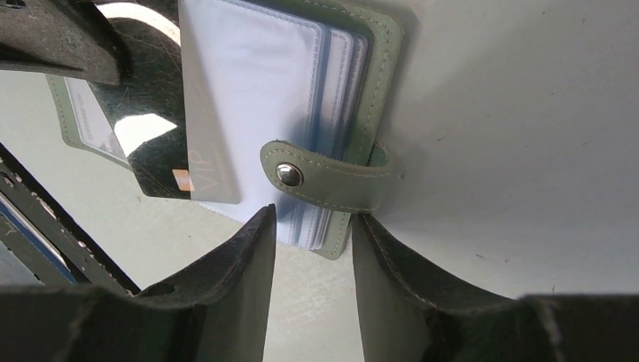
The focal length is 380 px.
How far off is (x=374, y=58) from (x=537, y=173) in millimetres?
59

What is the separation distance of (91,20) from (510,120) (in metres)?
0.142

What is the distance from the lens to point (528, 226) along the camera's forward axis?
0.405ft

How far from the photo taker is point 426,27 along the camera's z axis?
0.105 metres

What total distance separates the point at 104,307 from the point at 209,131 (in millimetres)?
116

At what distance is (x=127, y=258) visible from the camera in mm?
261

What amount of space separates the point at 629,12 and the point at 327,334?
182mm

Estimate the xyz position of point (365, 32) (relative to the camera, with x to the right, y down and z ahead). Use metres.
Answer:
(0.013, -0.042, 0.108)

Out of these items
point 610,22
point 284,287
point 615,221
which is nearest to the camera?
point 610,22

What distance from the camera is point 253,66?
121 millimetres

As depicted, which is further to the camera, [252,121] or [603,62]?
[252,121]

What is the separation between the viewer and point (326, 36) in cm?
10.7

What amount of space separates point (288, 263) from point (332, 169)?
8.3 cm

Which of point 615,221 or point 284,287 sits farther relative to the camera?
point 284,287

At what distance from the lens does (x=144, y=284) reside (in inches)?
10.68

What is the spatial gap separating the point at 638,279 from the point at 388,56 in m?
0.102

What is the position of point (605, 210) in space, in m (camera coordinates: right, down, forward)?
(0.083, 0.009, 0.111)

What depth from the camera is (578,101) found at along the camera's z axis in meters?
0.099

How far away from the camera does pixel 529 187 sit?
11.7 centimetres

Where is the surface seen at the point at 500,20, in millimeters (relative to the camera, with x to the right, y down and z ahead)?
(46, -41, 97)

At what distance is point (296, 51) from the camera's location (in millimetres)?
112

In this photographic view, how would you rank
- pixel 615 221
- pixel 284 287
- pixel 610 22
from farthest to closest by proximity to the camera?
1. pixel 284 287
2. pixel 615 221
3. pixel 610 22
